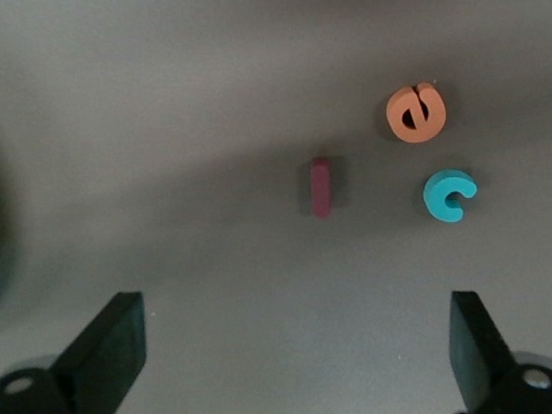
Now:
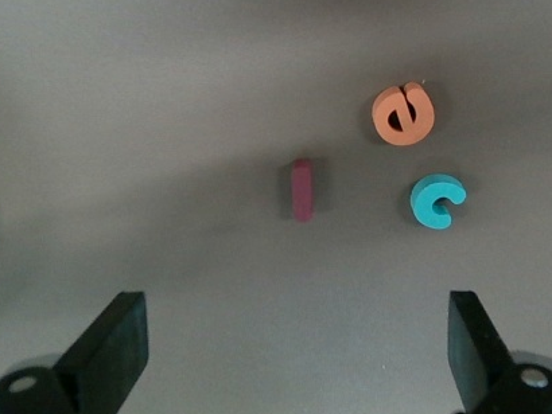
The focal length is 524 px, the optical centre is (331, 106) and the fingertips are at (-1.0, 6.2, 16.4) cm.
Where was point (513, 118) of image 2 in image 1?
[520, 115]
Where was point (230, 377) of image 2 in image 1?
[252, 369]
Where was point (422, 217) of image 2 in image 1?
[435, 210]
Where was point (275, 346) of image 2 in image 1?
[295, 338]
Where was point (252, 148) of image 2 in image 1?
[272, 147]
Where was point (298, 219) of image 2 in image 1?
[316, 215]
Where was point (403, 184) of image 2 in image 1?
[416, 180]
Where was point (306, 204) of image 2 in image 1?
[324, 200]
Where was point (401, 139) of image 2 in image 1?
[415, 136]
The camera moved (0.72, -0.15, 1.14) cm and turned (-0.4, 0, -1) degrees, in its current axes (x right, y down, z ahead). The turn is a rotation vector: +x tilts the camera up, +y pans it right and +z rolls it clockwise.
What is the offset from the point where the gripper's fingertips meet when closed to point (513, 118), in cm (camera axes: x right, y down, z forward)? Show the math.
Match in image 1: (520, 115)
Lens distortion: small
With the camera's turn undone = (520, 115) rotated by (0.4, 0, 1) degrees = (520, 115)
Parallax in x = 520 − 513 = 7 px, too small to triangulate
Depth by eye ≈ 22.9 cm
Right of the camera = (x − centre x) × depth / focal length = (513 − 331) × 22.9 / 524 = 8.0 cm
Down from the camera = (y − centre y) × depth / focal length = (118 − 106) × 22.9 / 524 = 0.5 cm
Offset = (right, down, depth) − fingertips = (8.0, 0.5, 22.9) − (-1.0, 6.2, 16.4) = (9.0, -5.7, 6.5) cm
Between the fingers? no
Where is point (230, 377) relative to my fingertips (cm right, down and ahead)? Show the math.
Match in image 1: (252, 369)
Lens distortion: small
With the camera's turn undone = (252, 369) rotated by (0.4, 0, 1) degrees = (248, 363)
Parallax in x = 248 − 230 = 18 px
Pixels from centre = 248 − 331 = -83 px
Depth = (focal length × move right − pixels from centre × move ahead) / parallax = (524 × 0.72 − (-83) × 1.14) / 18 = (377.28 − (-94.62)) / 18 = 471.9 / 18 = 26.2 cm
Right of the camera ≈ -5.1 cm
Down from the camera ≈ 13.7 cm
Offset = (right, down, depth) − fingertips = (-5.1, 13.7, 26.2) − (-1.0, 6.2, 16.4) = (-4.1, 7.5, 9.8) cm
Between the fingers? no
